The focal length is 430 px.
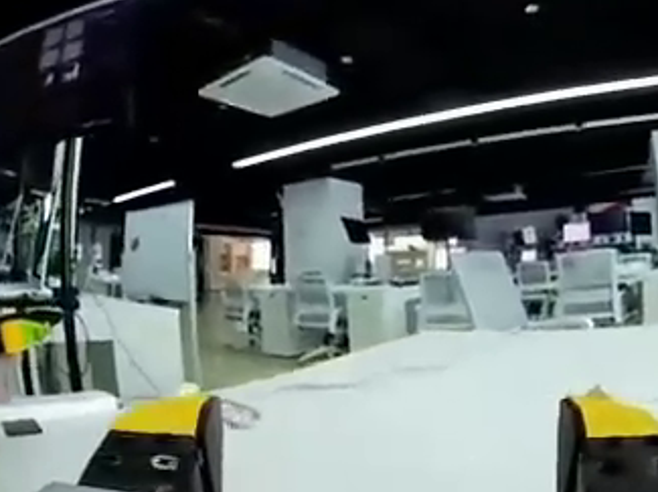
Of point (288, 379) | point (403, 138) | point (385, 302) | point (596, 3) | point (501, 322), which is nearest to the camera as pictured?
point (288, 379)

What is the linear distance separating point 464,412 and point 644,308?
8.856 feet

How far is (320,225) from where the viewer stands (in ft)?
16.644

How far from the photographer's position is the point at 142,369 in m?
1.933

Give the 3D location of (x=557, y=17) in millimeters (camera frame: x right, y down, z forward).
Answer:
(1689, -1724, 2546)

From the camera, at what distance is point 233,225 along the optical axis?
16.619 ft

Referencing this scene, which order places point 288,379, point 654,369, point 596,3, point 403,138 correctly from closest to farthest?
point 654,369, point 288,379, point 596,3, point 403,138

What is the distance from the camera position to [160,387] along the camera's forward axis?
78.63 inches

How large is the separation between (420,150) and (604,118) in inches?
90.54

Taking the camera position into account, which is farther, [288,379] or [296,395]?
[288,379]

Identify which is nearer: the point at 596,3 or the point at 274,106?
the point at 596,3

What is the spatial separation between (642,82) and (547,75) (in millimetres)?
964

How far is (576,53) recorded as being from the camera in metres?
2.992

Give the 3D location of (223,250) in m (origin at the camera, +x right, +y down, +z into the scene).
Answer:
(-1.281, 0.062, 5.092)

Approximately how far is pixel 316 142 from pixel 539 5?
111.32 inches

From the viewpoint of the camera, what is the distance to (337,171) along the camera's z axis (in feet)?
17.114

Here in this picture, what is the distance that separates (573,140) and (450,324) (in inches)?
118.19

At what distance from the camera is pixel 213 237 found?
507.4cm

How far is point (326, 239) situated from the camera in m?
5.066

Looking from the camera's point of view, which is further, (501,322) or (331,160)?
(331,160)

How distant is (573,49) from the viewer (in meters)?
2.929

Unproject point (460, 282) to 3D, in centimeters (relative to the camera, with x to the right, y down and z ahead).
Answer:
(46.1, 13.3, 145.8)

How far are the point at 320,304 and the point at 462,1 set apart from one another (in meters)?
2.956
